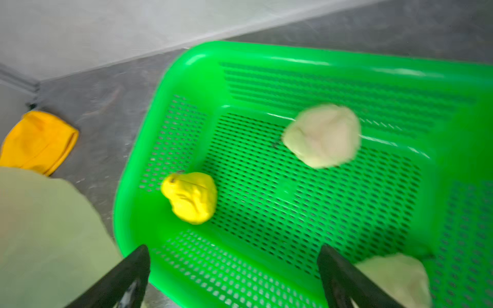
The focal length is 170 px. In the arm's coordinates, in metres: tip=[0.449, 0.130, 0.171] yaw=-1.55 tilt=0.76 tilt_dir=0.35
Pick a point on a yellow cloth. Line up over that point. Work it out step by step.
Yellow cloth: at (190, 191)
Where the gripper would land: (271, 221)
Offset right in the image ≈ -0.099 m
Offset up in the image ≈ 0.035 m
Image right, in the arm's axes = (cos(yaw), sin(yaw)) = (cos(-1.55), sin(-1.55)) = (0.021, -1.000)
Image up, in the arm's axes = (-sin(yaw), cos(yaw)) = (1.000, 0.021)
Move = offset right · image right + offset up · image up = -0.099 · (0.021, -1.000) + 0.035 · (1.000, 0.021) = (0.033, 0.100) m
Goal = tip + move = (0.449, 0.130) + (0.033, 0.100) = (0.482, 0.230) m
Length of the move = √(0.033² + 0.100²) = 0.105 m
Already lined up (within 0.02 m)? 0.105 ≥ 0.02, so no
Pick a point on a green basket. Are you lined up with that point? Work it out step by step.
Green basket: at (406, 200)
Where the gripper would land: (271, 221)
Offset right in the image ≈ 0.159 m
Offset up in the image ≈ 0.028 m
Image right, in the arm's axes = (cos(yaw), sin(yaw)) = (cos(-1.55), sin(-1.55)) = (0.021, -1.000)
Image up, in the arm's axes = (-sin(yaw), cos(yaw)) = (1.000, 0.021)
Move = offset right · image right + offset up · image up = 0.159 · (0.021, -1.000) + 0.028 · (1.000, 0.021) = (0.031, -0.158) m
Goal = tip + move = (0.449, 0.130) + (0.031, -0.158) = (0.480, -0.028) m
Length of the move = √(0.031² + (-0.158)²) = 0.161 m
Lined up (within 0.02 m)? 0.161 ≥ 0.02, so no
